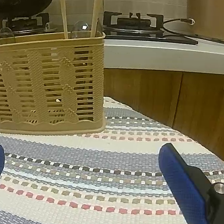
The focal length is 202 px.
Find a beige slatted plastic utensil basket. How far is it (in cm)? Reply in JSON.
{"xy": [43, 84], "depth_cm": 27.3}
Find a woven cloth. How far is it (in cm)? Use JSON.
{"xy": [84, 207], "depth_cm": 18.4}
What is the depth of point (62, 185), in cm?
21.3
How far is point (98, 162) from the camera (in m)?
0.247
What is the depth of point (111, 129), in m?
0.311
